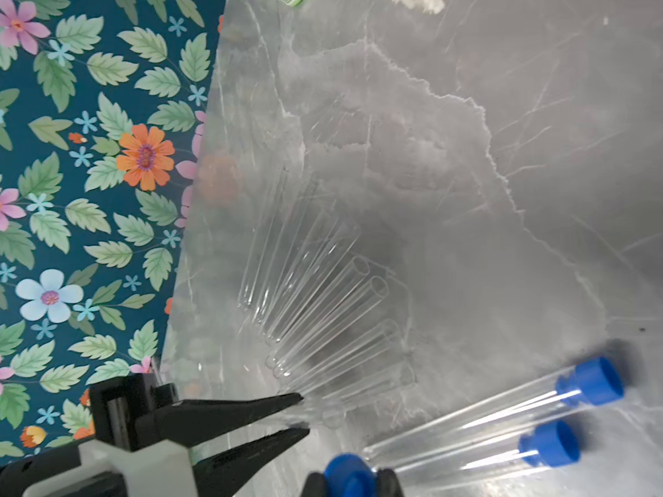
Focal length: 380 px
> From where this photo was taken, how far away is the point at column 270, row 285 (metres)? Tell me briefly.
Estimated at 0.384 metres.
> Is the point at column 240, row 336 at a shallower depth than the point at column 618, row 134?
Nope
> What's nearer the camera in this picture, the point at column 233, row 217 or the point at column 657, row 332? Answer in a sentence.
That's the point at column 657, row 332.
> Find the distance between the point at column 41, row 401 and the point at column 270, row 285. I need it in metres. Tell me briefly.
Around 0.585 metres.
> How far away does the point at column 41, row 401 sit from the point where this was shot (metres)? Tell me briefly.
About 0.678 metres from the camera.
